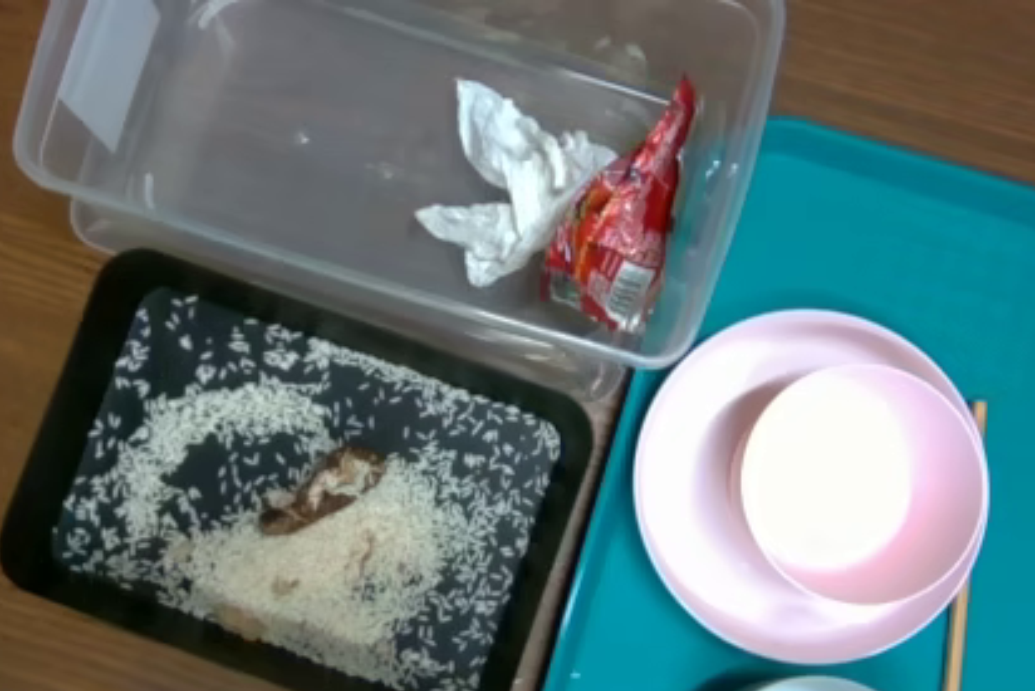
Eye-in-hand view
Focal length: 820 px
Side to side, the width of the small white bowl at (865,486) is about 11.5 cm.
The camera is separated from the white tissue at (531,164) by 43.2 cm.
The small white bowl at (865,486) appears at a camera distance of 41.3 cm.
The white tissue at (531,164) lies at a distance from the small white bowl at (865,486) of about 23.9 cm.
